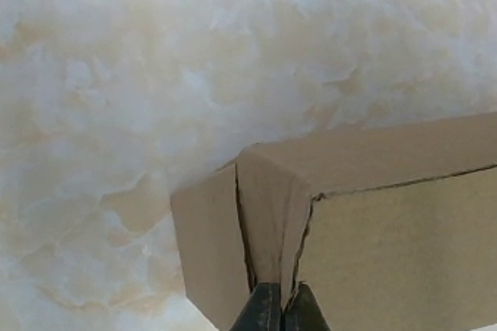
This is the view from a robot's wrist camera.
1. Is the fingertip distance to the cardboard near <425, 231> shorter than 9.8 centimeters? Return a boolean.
true
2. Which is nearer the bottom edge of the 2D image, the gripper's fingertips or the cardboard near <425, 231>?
the gripper's fingertips
